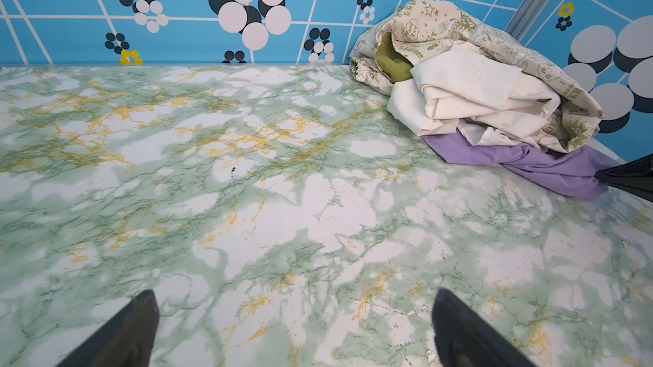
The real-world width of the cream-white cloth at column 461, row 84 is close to 14.6 cm.
